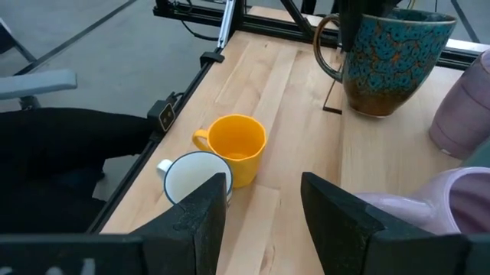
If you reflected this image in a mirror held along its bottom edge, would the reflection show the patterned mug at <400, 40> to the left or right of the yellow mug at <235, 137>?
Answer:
Right.
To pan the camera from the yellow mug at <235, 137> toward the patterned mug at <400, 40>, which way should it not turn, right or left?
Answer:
Left.
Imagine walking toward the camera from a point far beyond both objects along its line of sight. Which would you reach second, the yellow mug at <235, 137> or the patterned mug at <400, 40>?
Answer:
The patterned mug.
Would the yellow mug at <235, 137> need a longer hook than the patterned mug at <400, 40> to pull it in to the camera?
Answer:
Yes.
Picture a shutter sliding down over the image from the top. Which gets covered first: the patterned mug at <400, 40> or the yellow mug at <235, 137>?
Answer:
The patterned mug.
